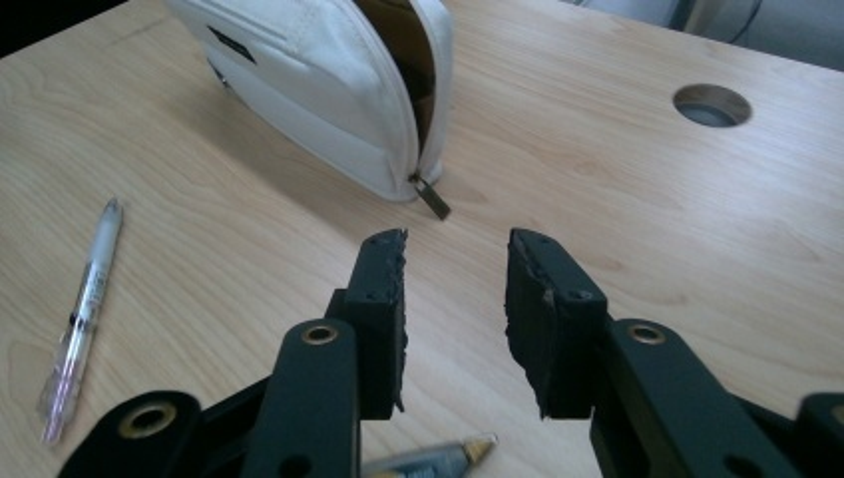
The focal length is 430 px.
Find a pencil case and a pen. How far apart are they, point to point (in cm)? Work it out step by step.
Pencil case: pixel (335, 64), depth ≈ 19.6 cm
Pen: pixel (56, 403), depth ≈ 20.3 cm
Difference across the image ≈ 20.6 cm
Depth difference = 20.3 − 19.6 = 0.7 cm
Total distance = √(difference across the image² + depth difference²) = √(20.6² + 0.7²) = 20.6 cm
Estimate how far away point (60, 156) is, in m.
0.314
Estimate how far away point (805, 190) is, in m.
0.250
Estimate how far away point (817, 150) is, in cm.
26.7
